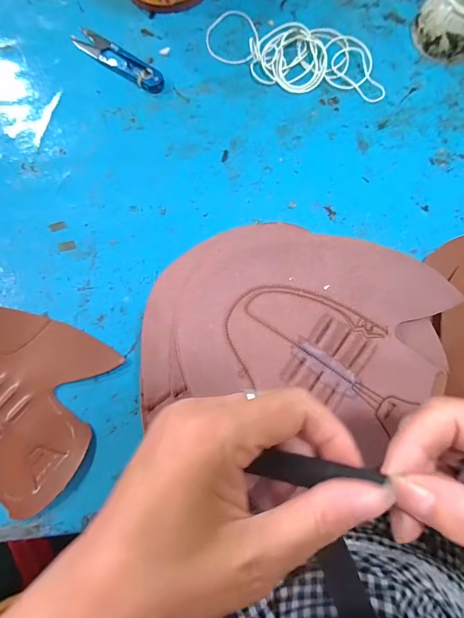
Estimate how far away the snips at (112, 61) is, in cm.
33.6
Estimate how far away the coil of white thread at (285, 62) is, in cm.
33.3
